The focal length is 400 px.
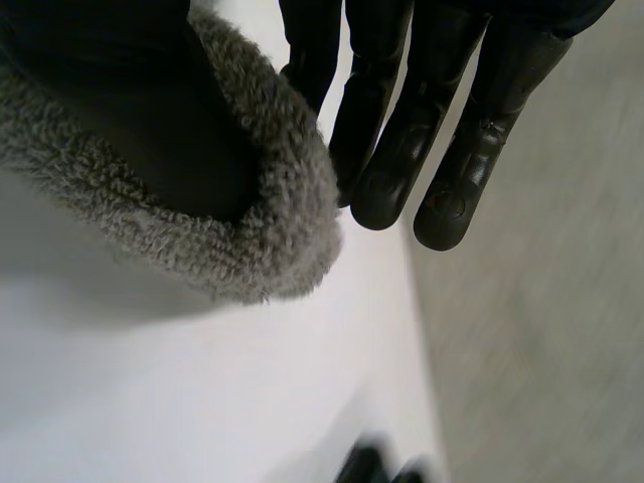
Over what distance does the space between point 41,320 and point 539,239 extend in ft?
1.995

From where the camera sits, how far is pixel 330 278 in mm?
394

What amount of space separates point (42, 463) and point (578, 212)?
636 millimetres

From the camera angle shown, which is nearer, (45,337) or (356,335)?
(45,337)

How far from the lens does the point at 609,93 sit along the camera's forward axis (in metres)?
0.539

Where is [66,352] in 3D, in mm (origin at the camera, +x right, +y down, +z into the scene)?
(-108, 49, 169)

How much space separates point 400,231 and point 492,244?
0.464ft

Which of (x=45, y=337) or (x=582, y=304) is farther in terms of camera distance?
(x=582, y=304)

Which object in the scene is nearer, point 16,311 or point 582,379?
point 16,311

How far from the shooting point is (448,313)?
0.644 m

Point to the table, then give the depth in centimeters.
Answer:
(202, 404), 22.8 centimeters

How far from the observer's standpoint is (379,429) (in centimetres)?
43.6

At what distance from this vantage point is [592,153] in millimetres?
549

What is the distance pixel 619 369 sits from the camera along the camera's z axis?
0.534 meters

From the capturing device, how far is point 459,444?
2.076 ft

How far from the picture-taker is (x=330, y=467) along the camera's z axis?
13.12 inches

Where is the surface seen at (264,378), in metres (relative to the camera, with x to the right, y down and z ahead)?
(-0.038, 0.099, 0.279)

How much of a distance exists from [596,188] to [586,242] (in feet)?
0.247
